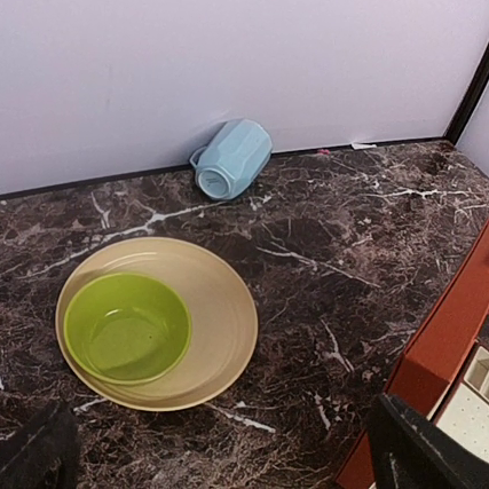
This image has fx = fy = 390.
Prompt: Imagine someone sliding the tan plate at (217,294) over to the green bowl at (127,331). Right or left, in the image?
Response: Left

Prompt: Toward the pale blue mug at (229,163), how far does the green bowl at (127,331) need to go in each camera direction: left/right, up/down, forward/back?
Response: Right by 4 in, up by 7 in and forward by 5 in

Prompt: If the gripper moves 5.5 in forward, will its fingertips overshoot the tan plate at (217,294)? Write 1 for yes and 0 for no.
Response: 0

